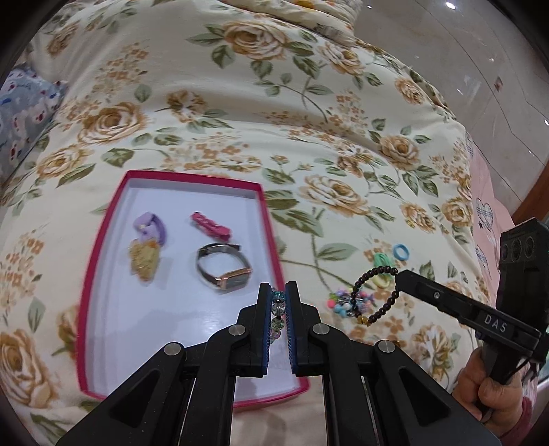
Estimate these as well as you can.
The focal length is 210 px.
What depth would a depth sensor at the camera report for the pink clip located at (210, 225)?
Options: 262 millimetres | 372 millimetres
262 millimetres
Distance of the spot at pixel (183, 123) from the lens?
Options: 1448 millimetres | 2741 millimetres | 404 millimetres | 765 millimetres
404 millimetres
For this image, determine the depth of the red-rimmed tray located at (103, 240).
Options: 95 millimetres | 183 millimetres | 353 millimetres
183 millimetres
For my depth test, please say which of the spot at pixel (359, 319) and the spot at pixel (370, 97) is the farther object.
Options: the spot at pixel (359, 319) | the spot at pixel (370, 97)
the spot at pixel (370, 97)
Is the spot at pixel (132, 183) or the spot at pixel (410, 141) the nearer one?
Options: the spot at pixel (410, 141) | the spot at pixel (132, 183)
the spot at pixel (132, 183)
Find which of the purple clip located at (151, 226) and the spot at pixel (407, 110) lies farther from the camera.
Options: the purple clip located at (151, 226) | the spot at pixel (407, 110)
the spot at pixel (407, 110)
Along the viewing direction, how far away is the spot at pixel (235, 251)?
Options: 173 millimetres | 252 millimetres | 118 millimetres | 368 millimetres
252 millimetres
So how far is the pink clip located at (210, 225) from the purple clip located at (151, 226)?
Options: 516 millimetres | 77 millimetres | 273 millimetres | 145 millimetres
77 millimetres
